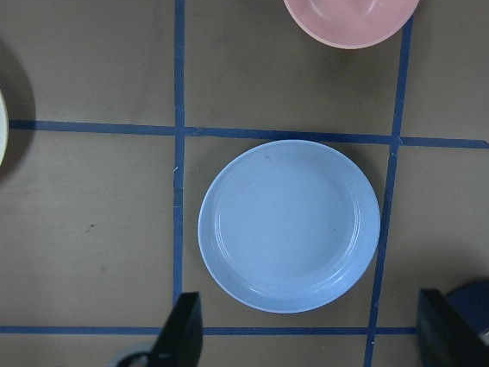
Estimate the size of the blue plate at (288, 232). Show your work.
Physical size ≈ 19.9 cm
Opposite edges: (198, 226), (379, 226)
Apparent size = 379 - 198 = 181 px
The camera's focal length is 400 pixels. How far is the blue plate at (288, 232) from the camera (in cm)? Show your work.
Distance = focal length × physical size / apparent size = 400 × 19.9 / 181 = 44.0 cm
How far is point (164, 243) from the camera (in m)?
0.46
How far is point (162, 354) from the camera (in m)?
0.11
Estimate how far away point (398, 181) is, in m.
0.46
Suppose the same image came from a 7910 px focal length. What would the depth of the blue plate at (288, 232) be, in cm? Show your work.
Distance = focal length × physical size / apparent size = 7910 × 19.9 / 181 = 869.7 cm
